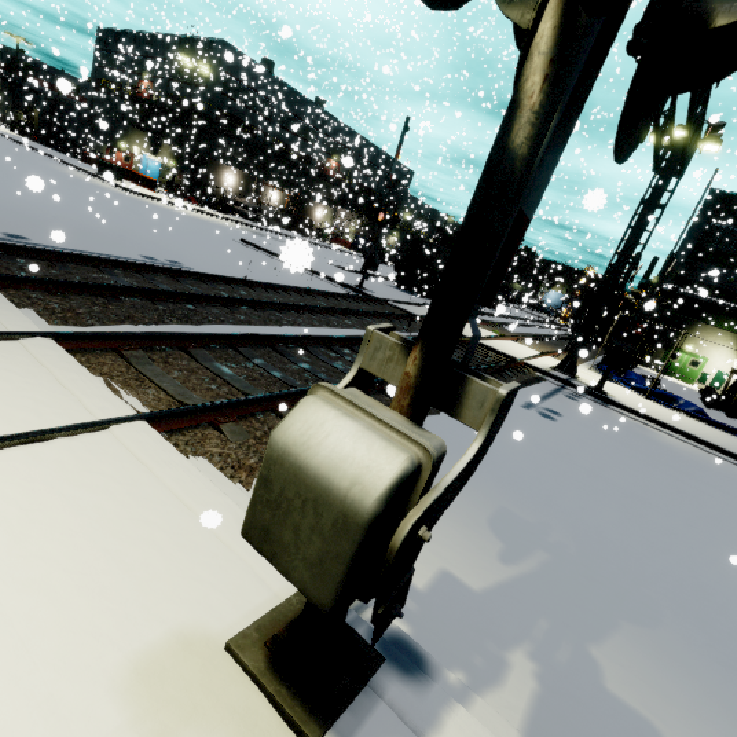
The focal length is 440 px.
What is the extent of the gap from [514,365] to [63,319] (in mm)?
13505

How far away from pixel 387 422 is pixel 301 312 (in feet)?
35.7

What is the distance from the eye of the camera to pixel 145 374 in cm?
555

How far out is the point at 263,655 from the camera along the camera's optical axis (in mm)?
2395

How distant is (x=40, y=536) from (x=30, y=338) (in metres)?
3.29

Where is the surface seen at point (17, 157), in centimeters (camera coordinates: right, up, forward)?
(-2261, 1353, 2772)

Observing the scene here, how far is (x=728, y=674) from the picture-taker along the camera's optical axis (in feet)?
13.9

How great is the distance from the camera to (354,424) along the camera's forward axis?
5.59ft

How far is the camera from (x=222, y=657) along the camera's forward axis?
2361 millimetres

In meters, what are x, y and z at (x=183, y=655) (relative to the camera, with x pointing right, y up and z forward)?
(-1.00, -1.55, 2.30)

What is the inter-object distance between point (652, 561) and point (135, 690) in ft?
20.4

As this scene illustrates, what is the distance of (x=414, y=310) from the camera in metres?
20.7

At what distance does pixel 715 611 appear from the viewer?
5232 mm

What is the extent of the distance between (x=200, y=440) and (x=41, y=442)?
143 centimetres

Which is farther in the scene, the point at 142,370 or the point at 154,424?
the point at 142,370

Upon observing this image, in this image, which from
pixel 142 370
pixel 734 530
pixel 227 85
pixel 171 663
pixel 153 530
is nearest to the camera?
pixel 171 663

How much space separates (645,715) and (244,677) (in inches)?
124

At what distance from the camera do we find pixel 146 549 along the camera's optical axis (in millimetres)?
2841

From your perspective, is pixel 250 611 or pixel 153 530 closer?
pixel 250 611

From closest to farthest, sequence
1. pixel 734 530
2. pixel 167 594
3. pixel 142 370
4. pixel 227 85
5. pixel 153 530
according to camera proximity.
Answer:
1. pixel 167 594
2. pixel 153 530
3. pixel 142 370
4. pixel 734 530
5. pixel 227 85

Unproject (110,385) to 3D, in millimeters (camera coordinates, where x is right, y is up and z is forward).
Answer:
(-3036, -207, 5049)

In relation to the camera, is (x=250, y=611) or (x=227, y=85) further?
(x=227, y=85)

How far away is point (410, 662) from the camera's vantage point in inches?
108
